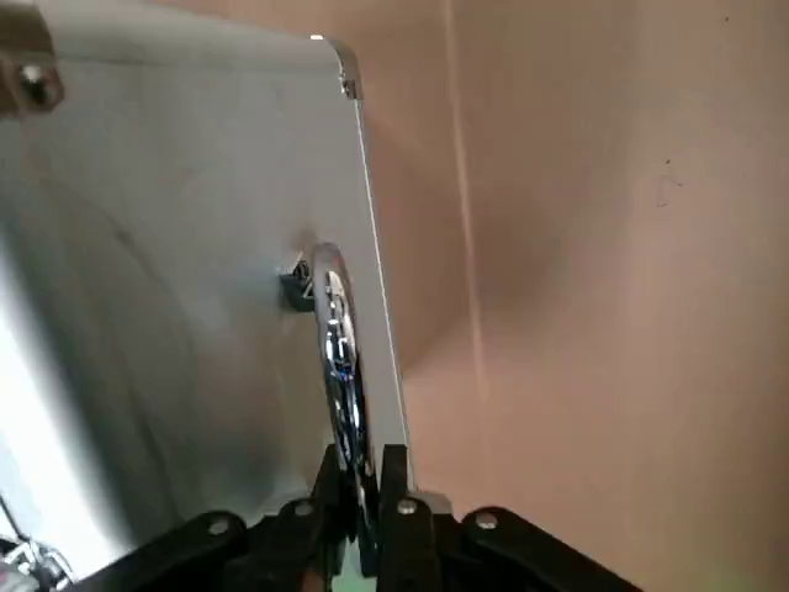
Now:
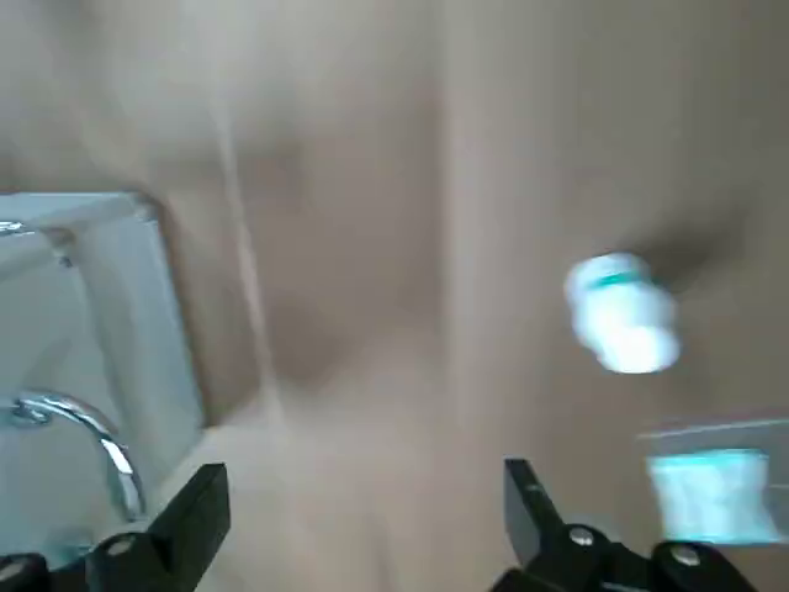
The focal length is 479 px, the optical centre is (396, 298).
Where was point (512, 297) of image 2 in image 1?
out of view
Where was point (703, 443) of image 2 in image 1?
out of view
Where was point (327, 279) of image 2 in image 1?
[568, 160]
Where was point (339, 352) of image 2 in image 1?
[575, 255]
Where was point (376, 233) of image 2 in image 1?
[643, 87]
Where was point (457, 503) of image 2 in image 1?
[709, 428]
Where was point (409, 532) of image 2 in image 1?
[641, 475]
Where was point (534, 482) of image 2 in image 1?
on the gripper
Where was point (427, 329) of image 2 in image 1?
[696, 207]
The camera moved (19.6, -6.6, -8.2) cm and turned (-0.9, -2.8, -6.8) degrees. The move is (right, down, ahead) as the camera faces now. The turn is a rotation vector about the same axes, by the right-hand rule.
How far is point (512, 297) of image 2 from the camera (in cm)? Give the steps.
In image 1: out of view, so can't triangulate
Depth by eye ≈ 35.7 cm
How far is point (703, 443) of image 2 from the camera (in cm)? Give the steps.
In image 1: out of view, so can't triangulate
Depth by eye ≈ 36.5 cm
